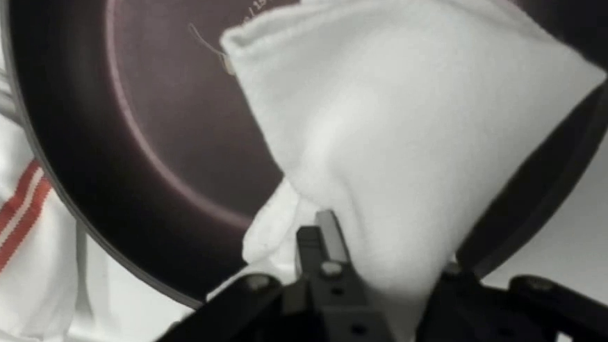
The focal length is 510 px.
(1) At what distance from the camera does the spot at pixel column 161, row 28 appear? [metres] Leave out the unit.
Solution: 0.321
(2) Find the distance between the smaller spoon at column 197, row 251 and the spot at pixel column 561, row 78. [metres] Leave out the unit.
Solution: No smaller spoon in this image
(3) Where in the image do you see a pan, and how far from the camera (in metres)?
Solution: column 173, row 98, 0.329 m
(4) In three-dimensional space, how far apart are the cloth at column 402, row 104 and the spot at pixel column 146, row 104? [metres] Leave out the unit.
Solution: 0.239
